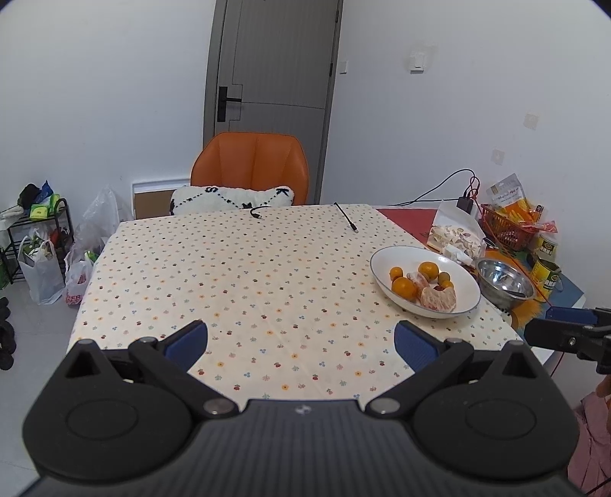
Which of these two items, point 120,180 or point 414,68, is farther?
point 120,180

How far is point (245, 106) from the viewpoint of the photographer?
1637 mm

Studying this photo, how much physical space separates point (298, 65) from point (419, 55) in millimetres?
890

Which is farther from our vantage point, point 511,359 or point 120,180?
point 120,180

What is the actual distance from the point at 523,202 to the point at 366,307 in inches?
28.93

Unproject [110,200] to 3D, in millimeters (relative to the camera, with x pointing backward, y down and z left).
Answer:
(-1375, -320, 1127)

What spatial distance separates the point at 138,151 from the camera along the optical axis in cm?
149.9

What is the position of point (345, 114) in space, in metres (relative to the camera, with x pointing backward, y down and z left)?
(-1.713, -0.937, -0.281)

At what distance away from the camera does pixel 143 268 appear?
17.61 inches

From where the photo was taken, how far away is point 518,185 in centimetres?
71.8

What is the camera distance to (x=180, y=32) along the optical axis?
1.22 meters

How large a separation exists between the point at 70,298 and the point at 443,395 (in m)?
1.79

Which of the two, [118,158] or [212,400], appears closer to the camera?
[212,400]

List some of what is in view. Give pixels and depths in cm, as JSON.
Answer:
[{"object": "patterned cloth", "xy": [228, 275], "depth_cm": 46.1}, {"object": "white bowl", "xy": [386, 263], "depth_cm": 50.7}, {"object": "orange chair", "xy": [250, 164], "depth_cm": 111.3}, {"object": "red basket", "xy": [503, 226], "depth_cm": 74.8}]

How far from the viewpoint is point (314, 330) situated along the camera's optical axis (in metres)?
0.37

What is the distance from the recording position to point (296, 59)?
159.2cm

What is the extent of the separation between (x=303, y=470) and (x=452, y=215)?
0.67 metres

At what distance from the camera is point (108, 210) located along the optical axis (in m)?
1.37
